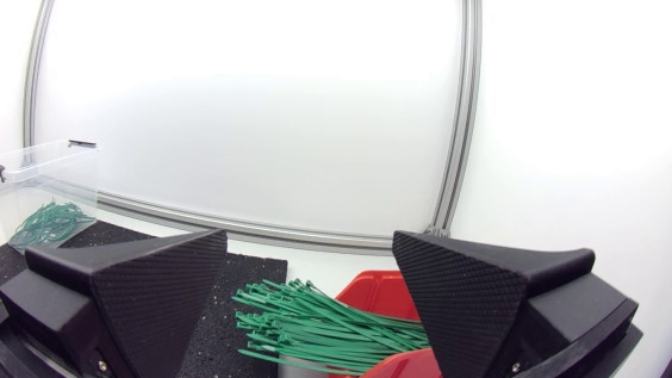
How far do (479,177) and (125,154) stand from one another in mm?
873

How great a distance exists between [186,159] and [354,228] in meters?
0.44

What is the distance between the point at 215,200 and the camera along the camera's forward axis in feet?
2.00

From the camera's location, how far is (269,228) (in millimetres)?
610

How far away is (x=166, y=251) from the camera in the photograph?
0.06 metres

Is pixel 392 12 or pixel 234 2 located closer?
pixel 234 2

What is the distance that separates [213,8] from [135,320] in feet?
2.18

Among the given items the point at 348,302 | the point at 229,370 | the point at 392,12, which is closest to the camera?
the point at 229,370

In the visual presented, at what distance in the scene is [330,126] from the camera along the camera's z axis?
591mm

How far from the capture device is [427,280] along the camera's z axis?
8.1 cm

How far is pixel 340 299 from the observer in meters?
0.33

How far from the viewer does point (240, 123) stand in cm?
56.5

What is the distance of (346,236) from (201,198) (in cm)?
36.1

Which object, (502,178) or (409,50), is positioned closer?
(502,178)

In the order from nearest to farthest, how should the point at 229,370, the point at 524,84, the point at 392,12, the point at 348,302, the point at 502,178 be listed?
the point at 229,370 < the point at 348,302 < the point at 524,84 < the point at 502,178 < the point at 392,12

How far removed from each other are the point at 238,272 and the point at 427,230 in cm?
46.8

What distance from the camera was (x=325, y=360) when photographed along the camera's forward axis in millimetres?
232

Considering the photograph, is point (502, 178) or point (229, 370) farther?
point (502, 178)

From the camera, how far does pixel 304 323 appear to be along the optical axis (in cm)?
26.4

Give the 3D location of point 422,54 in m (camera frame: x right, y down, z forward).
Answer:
(0.212, -0.314, 0.566)

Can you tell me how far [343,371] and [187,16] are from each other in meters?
0.73

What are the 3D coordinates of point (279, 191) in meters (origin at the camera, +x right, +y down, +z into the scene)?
(-0.131, 0.006, 0.619)

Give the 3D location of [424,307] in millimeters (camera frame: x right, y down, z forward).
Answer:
(31, 41, 83)
